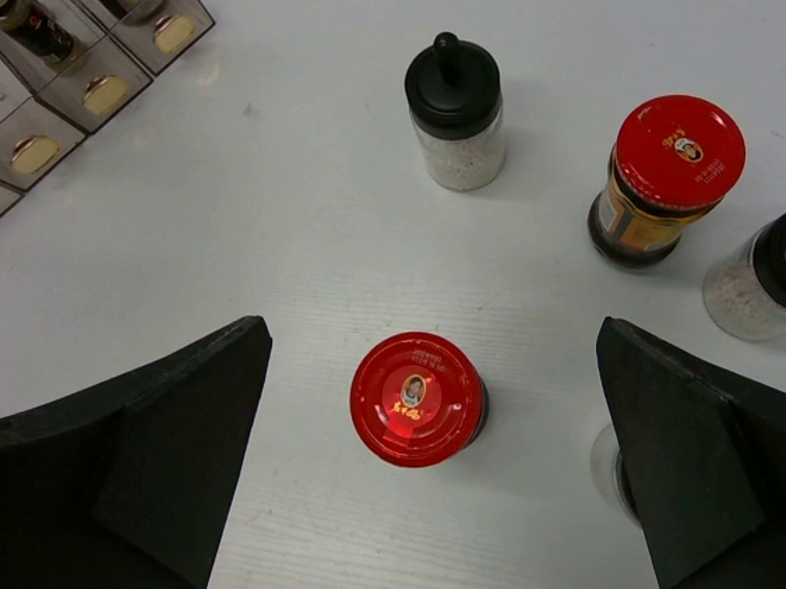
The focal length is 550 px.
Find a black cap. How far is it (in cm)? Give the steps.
Location: (454, 94)
Opposite edges: (418, 125), (489, 54)
Size in the image = sqrt((489 - 418)^2 + (125 - 54)^2) = 100 px
Real size: about 6.3 cm
Depth = focal length * real size / size in the image = 550 * 6.3 / 100 = 34.6 cm
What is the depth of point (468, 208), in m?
0.436
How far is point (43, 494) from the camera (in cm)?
6.6
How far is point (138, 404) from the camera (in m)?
0.087
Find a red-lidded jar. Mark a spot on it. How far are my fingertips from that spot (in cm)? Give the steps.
Where the fingertips would meet: pixel (429, 329), depth: about 14.9 cm
Red-lidded jar: pixel (420, 406), depth: about 26.7 cm
Ahead = object depth - fingertip depth = 26.7 - 14.9 = 11.8 cm
Right of the fingertips: about -0.4 cm
Down from the fingertips: about 5.4 cm
Straight-line distance = sqrt(ahead^2 + right^2 + down^2) = sqrt(11.8^2 + (-0.4)^2 + 5.4^2) = 13.0 cm
